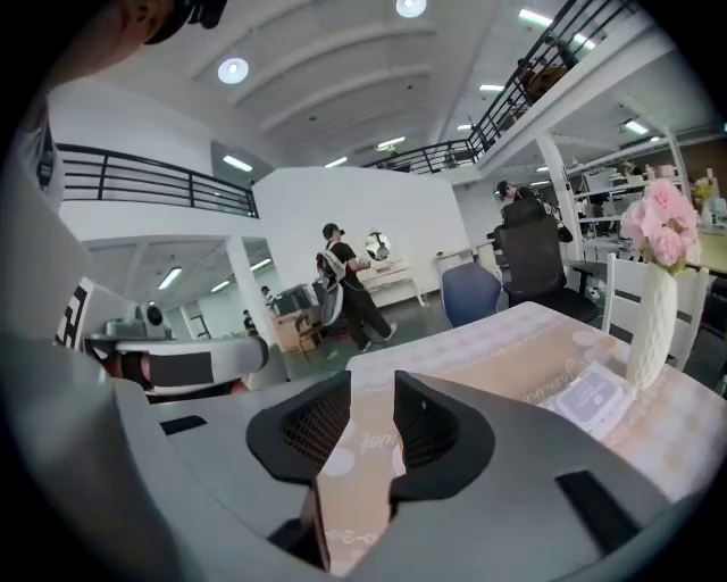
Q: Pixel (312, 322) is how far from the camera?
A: 247 cm
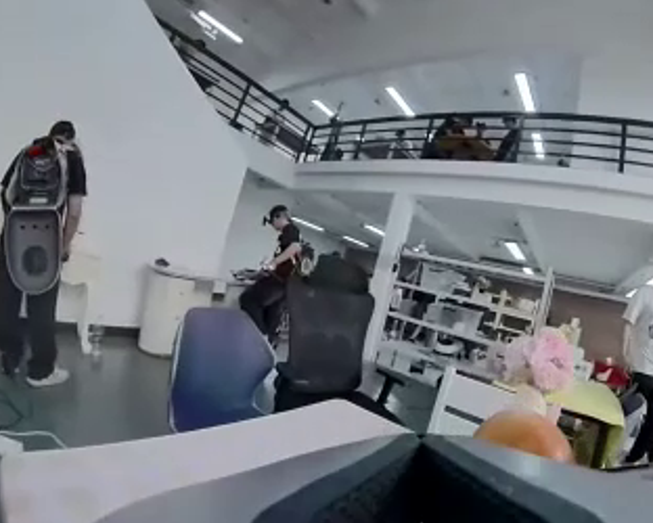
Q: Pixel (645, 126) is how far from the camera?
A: 220 cm
